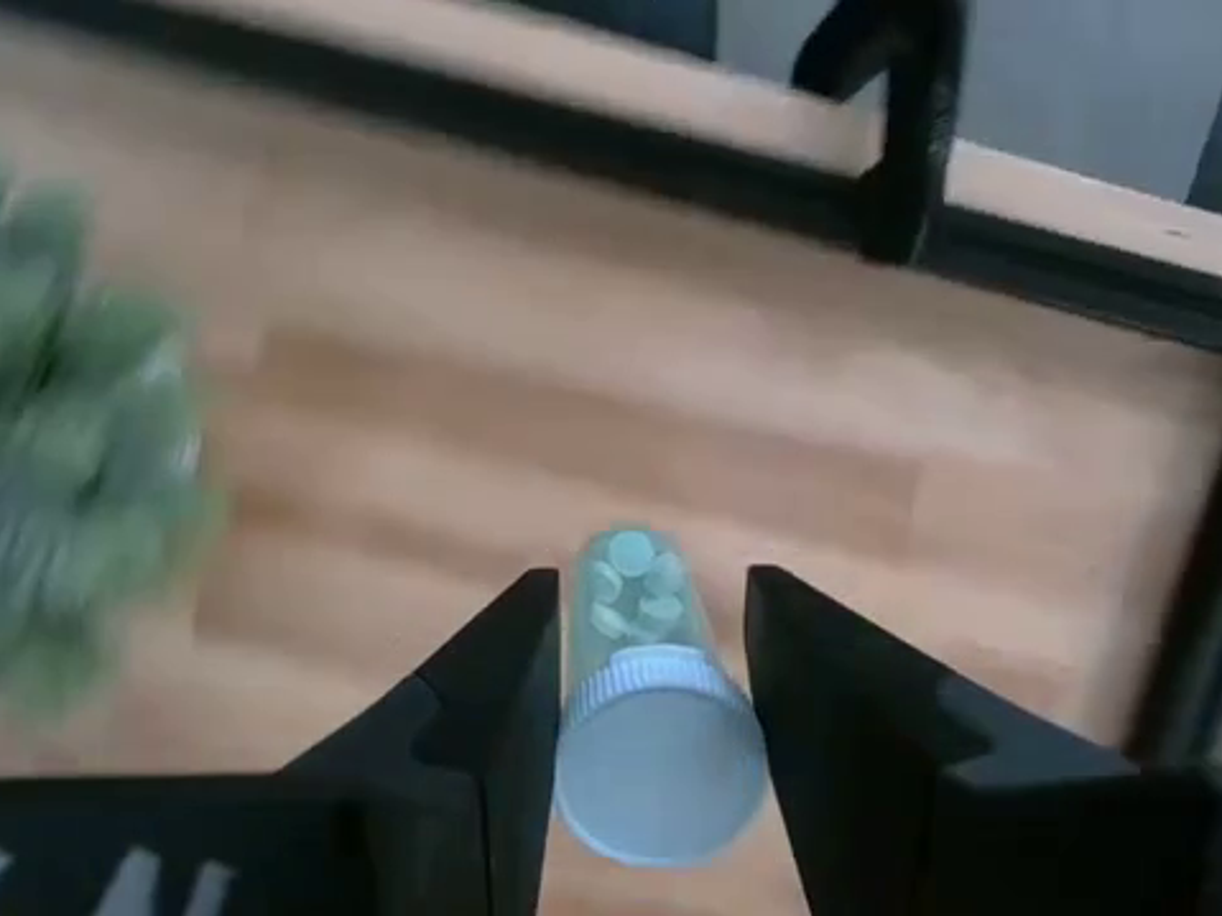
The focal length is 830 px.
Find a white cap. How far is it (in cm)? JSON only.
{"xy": [662, 756], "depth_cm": 9.8}
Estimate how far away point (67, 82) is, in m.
0.260
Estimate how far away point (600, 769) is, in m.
0.098
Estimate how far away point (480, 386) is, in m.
0.278
